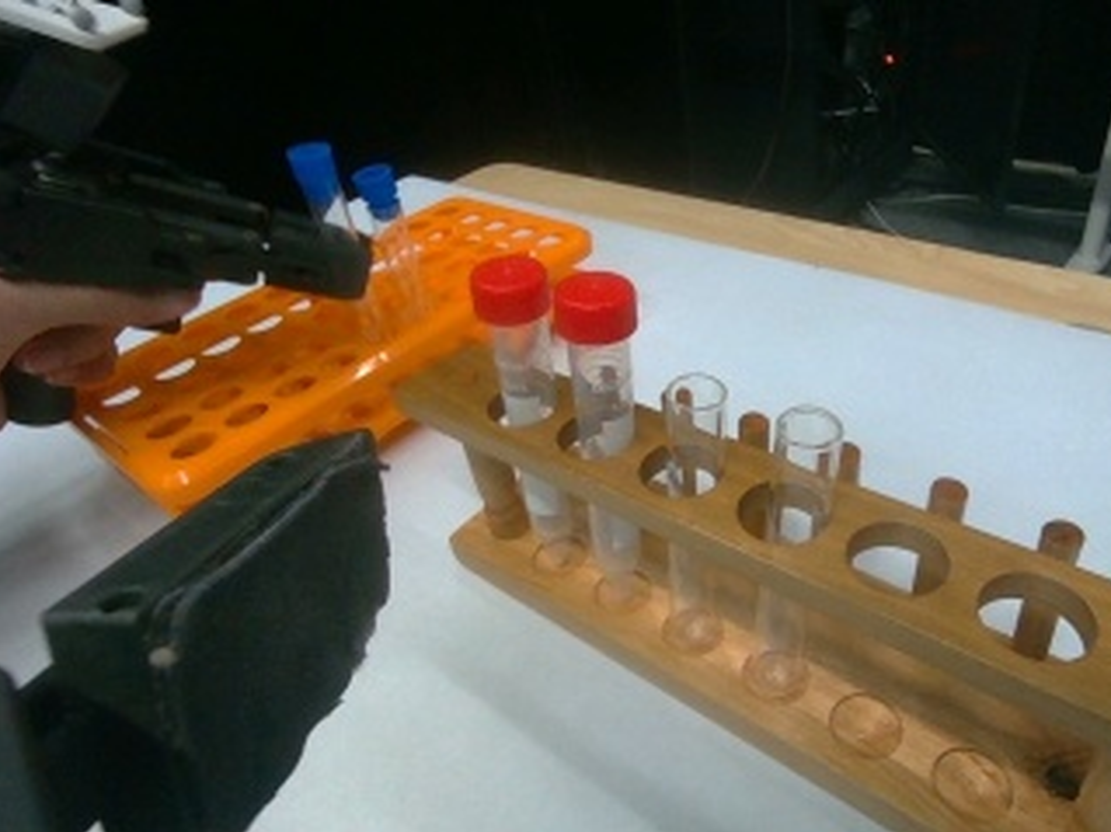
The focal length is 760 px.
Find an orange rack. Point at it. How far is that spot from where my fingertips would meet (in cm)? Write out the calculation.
Where the fingertips would meet: pixel (734, 475), depth: about 11.2 cm
Orange rack: pixel (276, 370), depth: about 33.9 cm
Ahead = object depth - fingertip depth = 33.9 - 11.2 = 22.7 cm
Right of the fingertips: about -18.7 cm
Down from the fingertips: about -3.0 cm
Distance = sqrt(ahead^2 + right^2 + down^2) = sqrt(22.7^2 + (-18.7)^2 + (-3.0)^2) = 29.6 cm
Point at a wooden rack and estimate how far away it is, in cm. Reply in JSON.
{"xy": [969, 736], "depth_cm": 20.6}
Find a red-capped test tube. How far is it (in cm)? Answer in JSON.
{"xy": [597, 318], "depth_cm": 18.2}
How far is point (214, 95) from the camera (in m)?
1.08
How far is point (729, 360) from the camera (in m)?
0.39
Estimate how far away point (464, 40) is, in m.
1.48
